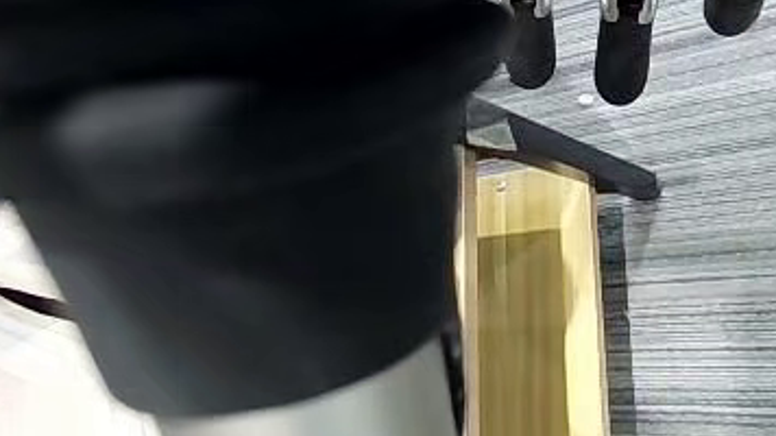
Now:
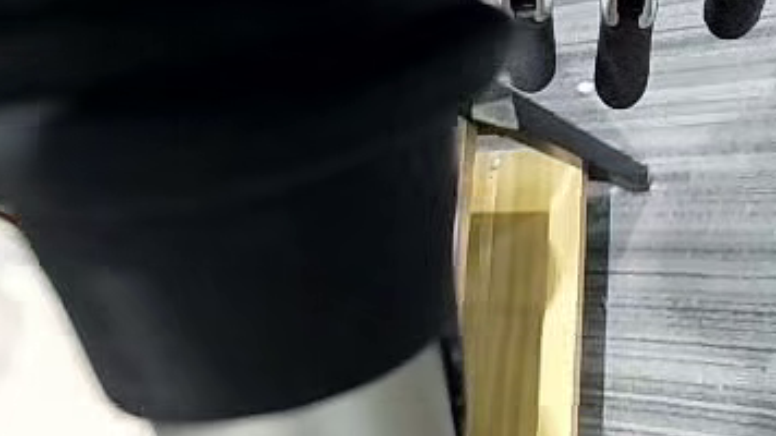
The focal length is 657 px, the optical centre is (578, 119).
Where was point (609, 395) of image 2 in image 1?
[640, 409]
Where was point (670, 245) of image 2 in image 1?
[685, 250]
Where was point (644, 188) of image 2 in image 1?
[654, 195]
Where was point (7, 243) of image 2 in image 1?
[4, 321]
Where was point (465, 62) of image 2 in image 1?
on the gripper
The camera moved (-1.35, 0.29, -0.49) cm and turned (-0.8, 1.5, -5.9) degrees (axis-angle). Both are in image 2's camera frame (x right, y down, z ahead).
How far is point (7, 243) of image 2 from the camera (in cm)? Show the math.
Same point in image 1: (4, 321)
Lens distortion: small
Without the rotation = (4, 321) rotated by (0.8, -1.5, 5.9) degrees = (-43, 254)
Parallax in x = -43 - 7 = -50 px
Pixels from centre = -43 - 578 = -621 px
Depth = (focal length * move right - pixels from centre * move ahead) / parallax = (657 * (-1.35) - (-621) * (-0.49)) / (-50) = (-886.95 - 304.29) / (-50) = -1191.24 / (-50) = 23.8 cm
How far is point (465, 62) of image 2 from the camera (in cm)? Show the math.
Same point in image 1: it moves with the camera, so can't triangulate
Depth by eye ≈ 5.7 cm
